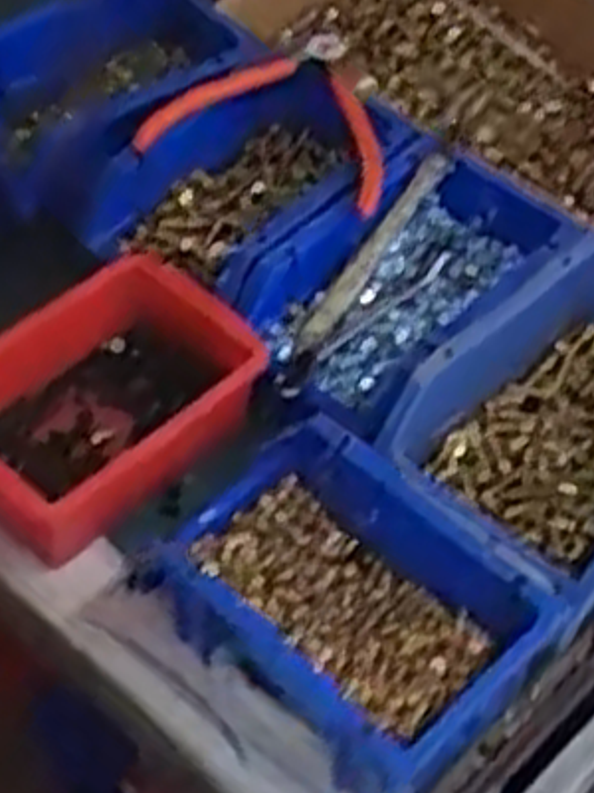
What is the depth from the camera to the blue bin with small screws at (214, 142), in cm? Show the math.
Opposite edges: (86, 239), (417, 136)
Actual size across the view ≈ 18.0 cm
Apparent size = sqrt((417 - 86)^2 + (239 - 136)^2) = 347 px
Focal length ≈ 1520 px
Depth = focal length * actual size / apparent size = 1520 * 18.0 / 347 = 78.8 cm
